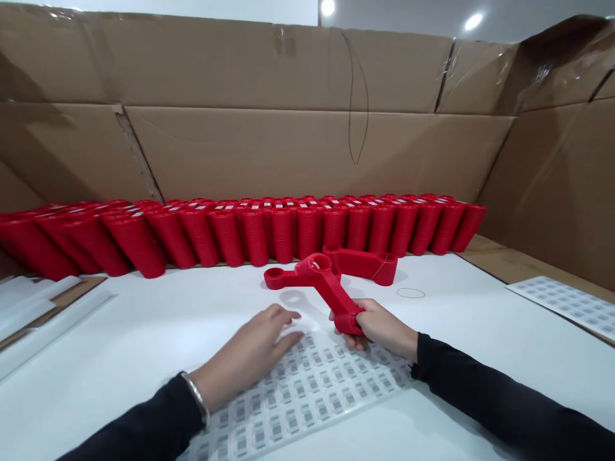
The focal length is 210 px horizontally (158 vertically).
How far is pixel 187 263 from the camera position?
0.502 meters

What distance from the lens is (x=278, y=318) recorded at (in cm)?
27.3

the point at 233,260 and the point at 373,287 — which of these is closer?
the point at 373,287

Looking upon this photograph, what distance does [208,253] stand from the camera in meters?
0.492

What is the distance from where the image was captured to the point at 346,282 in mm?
438

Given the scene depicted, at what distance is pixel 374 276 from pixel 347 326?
18.2 centimetres

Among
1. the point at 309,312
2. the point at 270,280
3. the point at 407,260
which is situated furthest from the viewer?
the point at 407,260

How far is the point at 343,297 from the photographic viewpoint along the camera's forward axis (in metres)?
0.285

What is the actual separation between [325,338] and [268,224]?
0.308 metres

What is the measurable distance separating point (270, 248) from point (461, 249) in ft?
1.679

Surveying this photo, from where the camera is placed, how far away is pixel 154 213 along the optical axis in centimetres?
44.4

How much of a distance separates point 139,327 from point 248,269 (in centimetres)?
21.6

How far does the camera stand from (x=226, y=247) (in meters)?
0.485

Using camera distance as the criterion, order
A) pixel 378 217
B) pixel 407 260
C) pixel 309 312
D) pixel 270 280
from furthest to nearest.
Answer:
pixel 407 260, pixel 378 217, pixel 270 280, pixel 309 312

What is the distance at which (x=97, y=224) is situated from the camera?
435mm

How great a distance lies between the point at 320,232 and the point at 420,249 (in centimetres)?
28.3

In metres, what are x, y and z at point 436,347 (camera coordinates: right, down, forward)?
(0.141, 0.170, 0.222)

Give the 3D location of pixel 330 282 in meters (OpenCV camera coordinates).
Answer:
(0.033, 0.097, 0.287)

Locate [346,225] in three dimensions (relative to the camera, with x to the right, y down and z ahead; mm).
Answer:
(95, -16, 489)

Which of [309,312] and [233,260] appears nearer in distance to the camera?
[309,312]

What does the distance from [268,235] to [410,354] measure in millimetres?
371

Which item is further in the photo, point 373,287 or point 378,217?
point 378,217

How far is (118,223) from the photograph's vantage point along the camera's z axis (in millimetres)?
403
